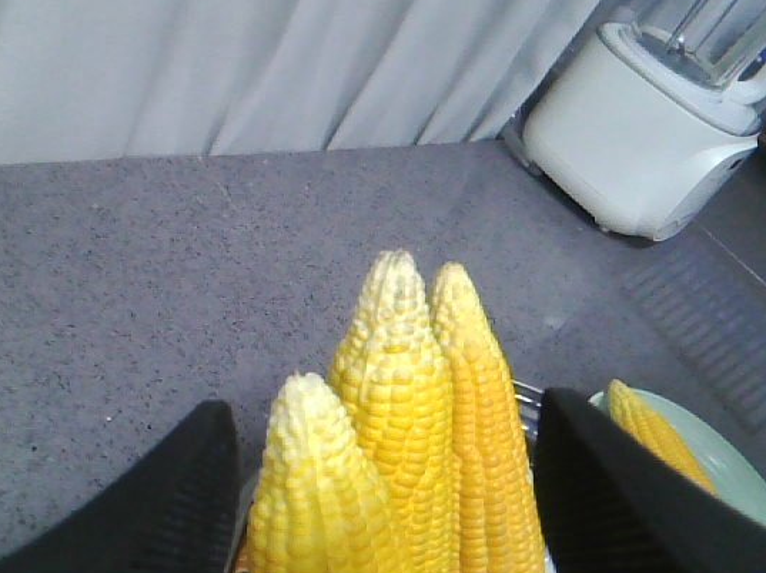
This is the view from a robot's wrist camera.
How far should the end effector advance along its axis to be level with the corn cob @ (331, 566)? In cm, please. Tell me briefly. Approx. 3.4 centimeters.
Determine whether the gripper is lined up with the corn cob @ (331, 566) to a tolerance of 3 centimeters. (Y/N) N
